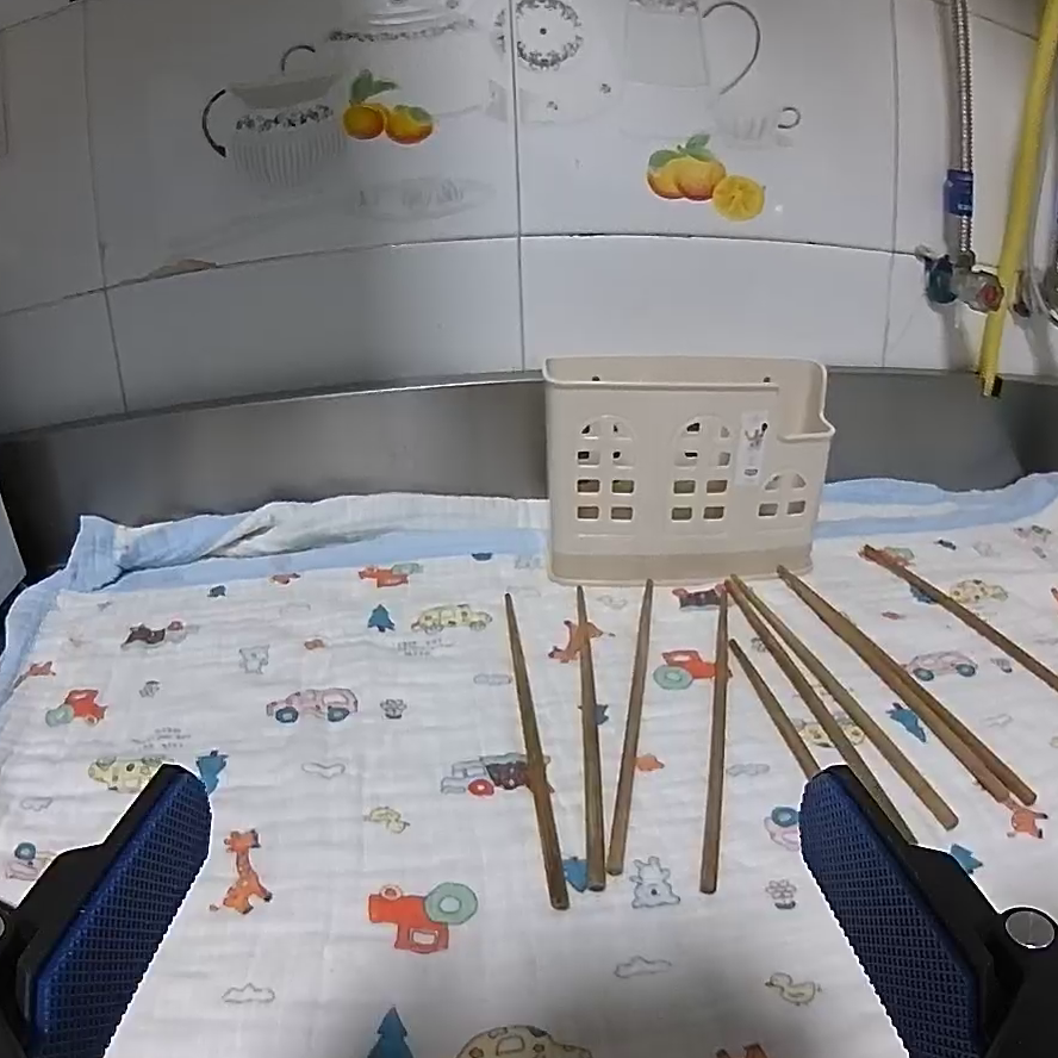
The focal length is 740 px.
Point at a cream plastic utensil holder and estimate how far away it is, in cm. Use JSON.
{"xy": [685, 470], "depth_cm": 45.5}
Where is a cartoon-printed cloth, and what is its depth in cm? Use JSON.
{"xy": [367, 1018], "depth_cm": 23.4}
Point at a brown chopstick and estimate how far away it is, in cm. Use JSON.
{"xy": [877, 555], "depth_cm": 51.4}
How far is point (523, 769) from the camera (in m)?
0.35
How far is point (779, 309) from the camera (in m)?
0.56
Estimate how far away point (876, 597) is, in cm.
46.7
